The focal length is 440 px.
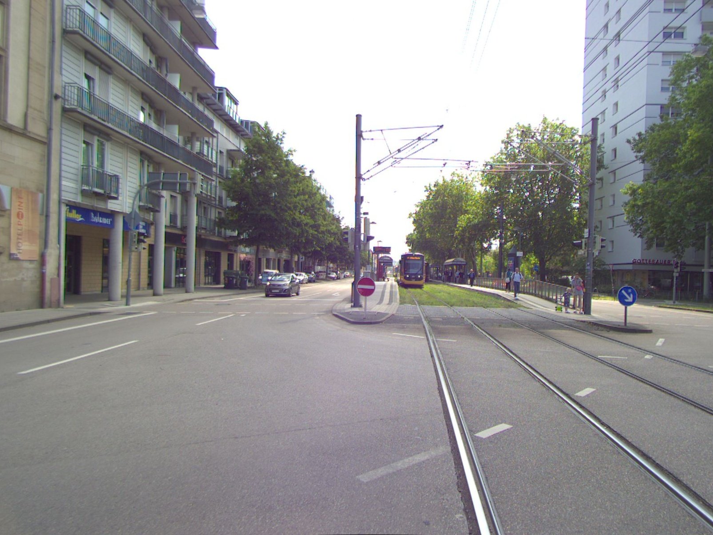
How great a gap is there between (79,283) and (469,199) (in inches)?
2160

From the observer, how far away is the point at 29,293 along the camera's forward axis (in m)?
15.2

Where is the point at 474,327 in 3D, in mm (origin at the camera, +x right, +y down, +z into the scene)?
(3319, 1616, 12130)

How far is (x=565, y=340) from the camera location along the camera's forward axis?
397 inches

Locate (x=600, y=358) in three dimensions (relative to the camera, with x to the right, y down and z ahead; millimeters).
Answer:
(4503, 1611, 7887)

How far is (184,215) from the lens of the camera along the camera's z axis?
113ft

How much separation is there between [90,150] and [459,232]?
50022 millimetres

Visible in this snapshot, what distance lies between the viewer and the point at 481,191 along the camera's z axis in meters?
65.7

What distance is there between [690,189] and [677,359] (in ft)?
102

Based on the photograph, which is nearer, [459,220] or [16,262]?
[16,262]

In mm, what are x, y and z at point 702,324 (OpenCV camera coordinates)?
(11637, 1832, 14266)

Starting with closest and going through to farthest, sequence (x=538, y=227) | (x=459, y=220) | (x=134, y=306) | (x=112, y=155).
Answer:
(x=134, y=306), (x=112, y=155), (x=538, y=227), (x=459, y=220)

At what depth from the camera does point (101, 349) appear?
893 centimetres

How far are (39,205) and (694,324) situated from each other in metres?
22.5

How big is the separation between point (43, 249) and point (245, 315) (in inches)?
291

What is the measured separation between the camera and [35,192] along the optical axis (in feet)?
50.6

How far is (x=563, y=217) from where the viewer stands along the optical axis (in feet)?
176

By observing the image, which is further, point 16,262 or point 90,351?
point 16,262

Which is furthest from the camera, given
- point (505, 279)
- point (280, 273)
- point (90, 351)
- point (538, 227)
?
point (280, 273)

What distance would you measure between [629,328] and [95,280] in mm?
25620

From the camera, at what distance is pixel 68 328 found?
12.2 metres

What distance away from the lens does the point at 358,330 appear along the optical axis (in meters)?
11.5

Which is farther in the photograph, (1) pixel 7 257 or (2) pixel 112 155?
(2) pixel 112 155
